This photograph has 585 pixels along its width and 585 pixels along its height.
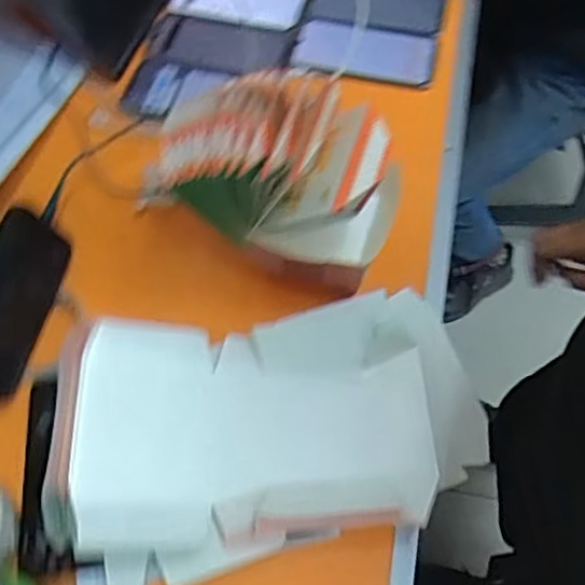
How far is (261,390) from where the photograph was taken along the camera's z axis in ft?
1.964

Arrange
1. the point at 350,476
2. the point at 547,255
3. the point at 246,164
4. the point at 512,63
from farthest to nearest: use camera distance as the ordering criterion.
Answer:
the point at 512,63 > the point at 547,255 > the point at 350,476 > the point at 246,164

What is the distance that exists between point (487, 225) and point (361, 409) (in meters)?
0.980

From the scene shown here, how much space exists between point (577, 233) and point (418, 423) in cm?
27.0

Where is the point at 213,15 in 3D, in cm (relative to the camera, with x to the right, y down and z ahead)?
(-10.0, -35.2, 86.7)

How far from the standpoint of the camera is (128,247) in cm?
70.7

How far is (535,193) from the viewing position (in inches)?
60.26

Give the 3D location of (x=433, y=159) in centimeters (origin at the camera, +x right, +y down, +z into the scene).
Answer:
(17.1, -16.0, 82.5)

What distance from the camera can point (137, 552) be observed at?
21.09 inches

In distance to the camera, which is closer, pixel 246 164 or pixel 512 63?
pixel 246 164

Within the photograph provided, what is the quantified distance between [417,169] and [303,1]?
10.45 inches

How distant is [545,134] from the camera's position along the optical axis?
46.07 inches

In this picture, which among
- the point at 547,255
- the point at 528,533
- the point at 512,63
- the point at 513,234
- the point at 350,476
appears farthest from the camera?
the point at 513,234

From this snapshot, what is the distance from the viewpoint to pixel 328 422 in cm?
60.0

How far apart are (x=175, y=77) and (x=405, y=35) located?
28.5 cm

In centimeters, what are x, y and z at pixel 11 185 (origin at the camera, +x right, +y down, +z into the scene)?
(-29.8, -11.4, 75.1)

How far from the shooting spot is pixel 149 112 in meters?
0.800

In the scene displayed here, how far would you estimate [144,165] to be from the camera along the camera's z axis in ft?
2.430

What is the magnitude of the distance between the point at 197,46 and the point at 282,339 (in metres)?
0.416

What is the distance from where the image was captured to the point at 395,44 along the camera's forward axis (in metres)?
0.821

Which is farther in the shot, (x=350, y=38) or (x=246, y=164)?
(x=350, y=38)

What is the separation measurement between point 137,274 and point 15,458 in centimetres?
19.5

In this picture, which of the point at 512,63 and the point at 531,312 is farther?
the point at 531,312
